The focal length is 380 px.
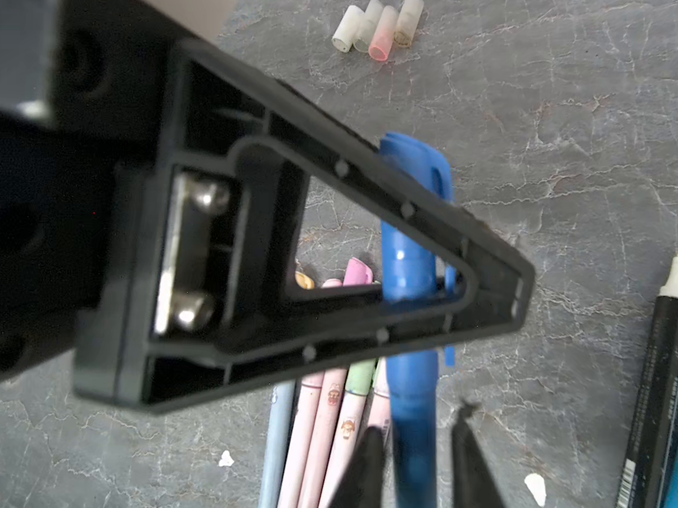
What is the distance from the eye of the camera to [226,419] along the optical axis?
26.4 centimetres

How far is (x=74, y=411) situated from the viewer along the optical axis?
33.3cm

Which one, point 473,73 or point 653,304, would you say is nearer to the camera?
point 653,304

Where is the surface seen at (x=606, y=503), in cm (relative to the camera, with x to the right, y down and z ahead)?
(11.6, 10.1, 15.3)

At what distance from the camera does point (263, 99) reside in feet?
0.227

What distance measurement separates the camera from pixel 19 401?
0.366 metres

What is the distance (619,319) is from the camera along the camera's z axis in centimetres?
16.6

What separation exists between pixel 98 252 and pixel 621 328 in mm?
200

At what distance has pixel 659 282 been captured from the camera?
0.161 m

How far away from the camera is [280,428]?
0.762 ft

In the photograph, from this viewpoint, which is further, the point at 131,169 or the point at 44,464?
the point at 44,464

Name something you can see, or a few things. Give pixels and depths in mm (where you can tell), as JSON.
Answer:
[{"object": "blue pen", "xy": [414, 490], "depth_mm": 92}, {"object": "thin clip", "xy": [447, 185]}]

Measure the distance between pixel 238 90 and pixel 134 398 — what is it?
0.055 metres

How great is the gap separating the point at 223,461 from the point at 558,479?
7.51 inches

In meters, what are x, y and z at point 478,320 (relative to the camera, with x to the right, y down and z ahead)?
(0.031, 0.014, 0.081)

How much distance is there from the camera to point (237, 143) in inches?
2.86

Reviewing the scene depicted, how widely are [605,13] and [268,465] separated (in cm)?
32.3

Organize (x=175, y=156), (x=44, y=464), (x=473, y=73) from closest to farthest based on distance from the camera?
(x=175, y=156), (x=473, y=73), (x=44, y=464)
